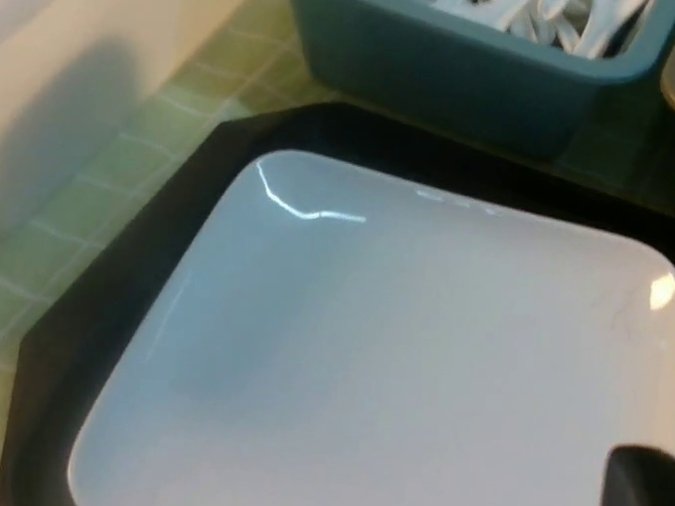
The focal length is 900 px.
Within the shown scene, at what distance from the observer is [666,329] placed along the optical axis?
432mm

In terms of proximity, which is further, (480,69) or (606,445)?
(480,69)

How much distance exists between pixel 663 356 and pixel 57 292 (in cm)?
29.9

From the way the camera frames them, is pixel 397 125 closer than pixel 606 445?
No

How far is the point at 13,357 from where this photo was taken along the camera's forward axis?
0.43m

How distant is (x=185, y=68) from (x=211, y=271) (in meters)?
0.18

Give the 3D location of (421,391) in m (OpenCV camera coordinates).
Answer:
(0.039, 0.065, 0.418)

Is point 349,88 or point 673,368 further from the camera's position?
point 349,88

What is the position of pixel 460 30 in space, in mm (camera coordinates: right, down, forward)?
(63, -114, 463)

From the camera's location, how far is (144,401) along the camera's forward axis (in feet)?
1.34

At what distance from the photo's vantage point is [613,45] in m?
0.55

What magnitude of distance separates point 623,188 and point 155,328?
27.8 centimetres

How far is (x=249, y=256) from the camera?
467 millimetres

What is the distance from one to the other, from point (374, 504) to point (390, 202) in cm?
17.3

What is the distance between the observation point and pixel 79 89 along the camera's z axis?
1.563ft

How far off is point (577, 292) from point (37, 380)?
0.26 m

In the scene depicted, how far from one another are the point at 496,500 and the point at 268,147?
0.23 m

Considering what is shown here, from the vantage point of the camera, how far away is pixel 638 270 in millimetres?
449

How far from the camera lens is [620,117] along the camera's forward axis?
56.6 cm

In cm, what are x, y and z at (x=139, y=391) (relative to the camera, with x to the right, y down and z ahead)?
(-9.0, 6.3, 41.2)

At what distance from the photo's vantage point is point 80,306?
0.42 metres
